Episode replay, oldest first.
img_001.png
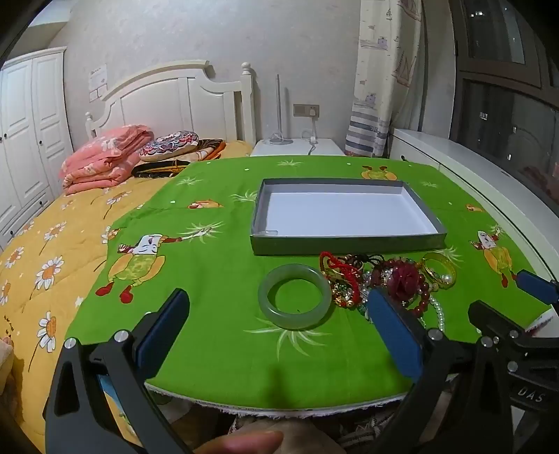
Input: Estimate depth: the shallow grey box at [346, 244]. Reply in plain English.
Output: Along the camera's viewing axis, the shallow grey box at [346, 244] is 10.7 inches out.
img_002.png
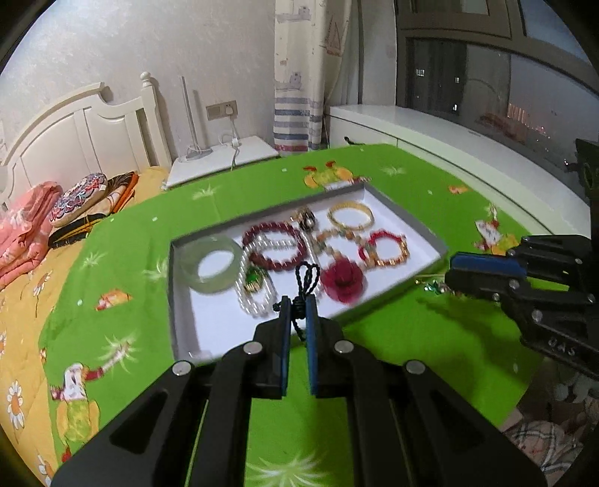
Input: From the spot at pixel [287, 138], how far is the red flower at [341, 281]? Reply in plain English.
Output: The vector from the spot at pixel [287, 138] to the red flower at [341, 281] has a length of 38.3 inches.
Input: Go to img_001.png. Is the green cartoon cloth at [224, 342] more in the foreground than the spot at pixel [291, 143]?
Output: Yep
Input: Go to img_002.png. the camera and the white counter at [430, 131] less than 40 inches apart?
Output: Yep
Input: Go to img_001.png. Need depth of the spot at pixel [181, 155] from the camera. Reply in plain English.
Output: The spot at pixel [181, 155] has a depth from the camera of 40.7 inches.
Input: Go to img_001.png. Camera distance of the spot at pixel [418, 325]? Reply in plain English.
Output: The z-distance from the camera to the spot at pixel [418, 325] is 2.7 inches.
